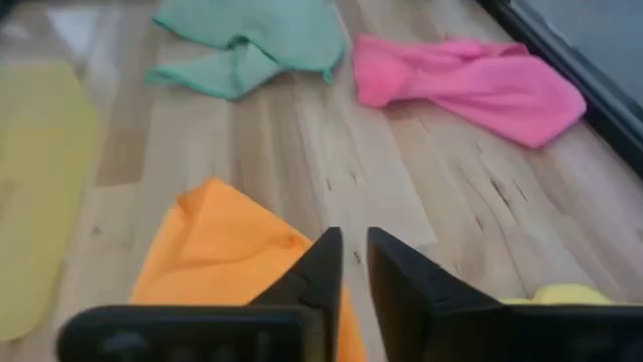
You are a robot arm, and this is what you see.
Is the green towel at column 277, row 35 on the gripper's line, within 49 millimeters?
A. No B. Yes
A
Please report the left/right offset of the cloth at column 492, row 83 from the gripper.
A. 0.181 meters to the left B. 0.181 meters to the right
B
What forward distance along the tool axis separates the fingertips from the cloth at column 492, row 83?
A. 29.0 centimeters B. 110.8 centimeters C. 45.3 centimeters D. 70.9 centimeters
A
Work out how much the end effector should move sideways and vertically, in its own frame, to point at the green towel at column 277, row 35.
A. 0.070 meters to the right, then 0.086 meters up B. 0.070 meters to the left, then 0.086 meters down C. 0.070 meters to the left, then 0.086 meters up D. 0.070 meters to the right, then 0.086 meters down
C
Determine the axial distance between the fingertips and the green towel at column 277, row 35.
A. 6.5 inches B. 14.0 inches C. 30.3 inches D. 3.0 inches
B
